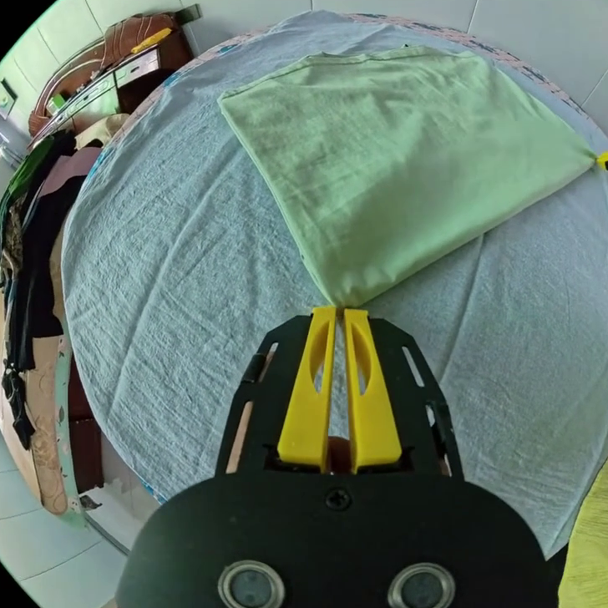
Is the camera closer to the spot at x=339, y=251 than to the light green short sleeve seen at x=402, y=149?

Yes

Is the pale blue bed sheet seen at x=185, y=308 nearer to the camera than the spot at x=322, y=245, or the other way round?

That's the spot at x=322, y=245.

Which one's nearer, the spot at x=250, y=195 or the spot at x=387, y=296?

The nearer one is the spot at x=387, y=296.

The light green short sleeve seen at x=402, y=149 is how far from the spot at x=250, y=195?

Best guess: 14.7 centimeters.

Compare the spot at x=428, y=259 with the spot at x=245, y=299: which one is closer to the camera?

The spot at x=428, y=259, it seems.

I'd like the distance from the camera to the spot at x=497, y=376.

About 13.7 centimeters from the camera.

